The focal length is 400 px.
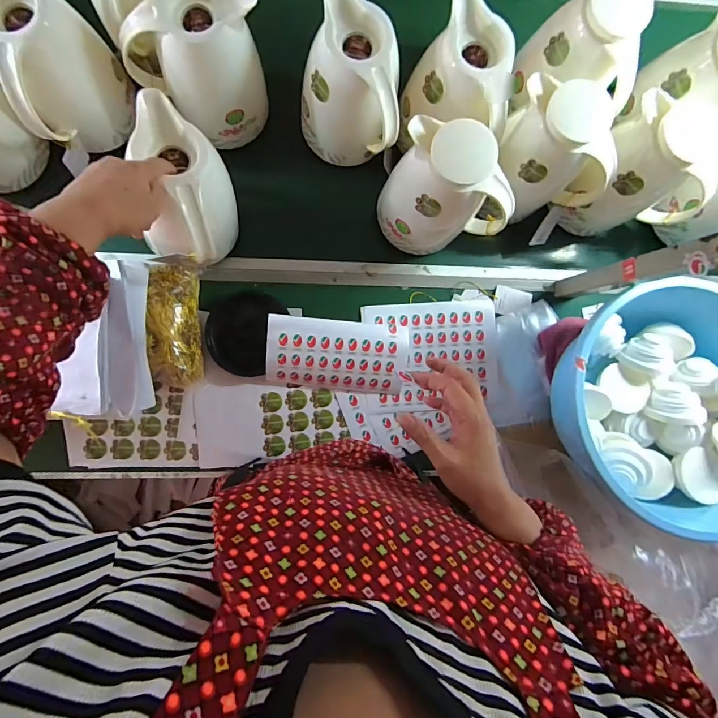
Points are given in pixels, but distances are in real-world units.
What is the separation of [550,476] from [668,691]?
0.374 metres

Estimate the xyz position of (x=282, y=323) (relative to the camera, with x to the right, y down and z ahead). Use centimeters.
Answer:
(-12.0, -5.5, 60.9)

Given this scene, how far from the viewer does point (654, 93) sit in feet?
1.804

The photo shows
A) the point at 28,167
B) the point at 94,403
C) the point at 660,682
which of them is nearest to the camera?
the point at 660,682

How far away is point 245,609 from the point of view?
0.712 feet

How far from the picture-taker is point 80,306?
1.099 feet

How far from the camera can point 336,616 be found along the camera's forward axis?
0.230m

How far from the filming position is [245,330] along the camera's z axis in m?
0.623

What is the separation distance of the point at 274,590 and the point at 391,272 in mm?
549

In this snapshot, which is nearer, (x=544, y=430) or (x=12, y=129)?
(x=12, y=129)

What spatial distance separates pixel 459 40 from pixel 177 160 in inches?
15.63

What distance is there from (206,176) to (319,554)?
0.436 metres

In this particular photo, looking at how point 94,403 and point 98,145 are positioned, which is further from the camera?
point 98,145

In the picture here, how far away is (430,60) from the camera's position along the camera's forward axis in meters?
0.548

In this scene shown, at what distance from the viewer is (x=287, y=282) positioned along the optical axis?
2.194 ft

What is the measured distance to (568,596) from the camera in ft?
1.098

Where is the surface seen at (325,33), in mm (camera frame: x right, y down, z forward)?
(-43, -411, 494)

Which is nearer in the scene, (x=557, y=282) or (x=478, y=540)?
(x=478, y=540)

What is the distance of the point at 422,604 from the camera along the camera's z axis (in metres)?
0.265

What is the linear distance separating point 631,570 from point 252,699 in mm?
640

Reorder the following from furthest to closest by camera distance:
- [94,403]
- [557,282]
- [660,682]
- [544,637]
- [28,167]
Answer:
[557,282], [28,167], [94,403], [660,682], [544,637]

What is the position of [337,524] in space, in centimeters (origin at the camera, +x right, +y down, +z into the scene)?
(-1.7, 12.2, 29.4)

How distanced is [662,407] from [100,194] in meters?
0.831
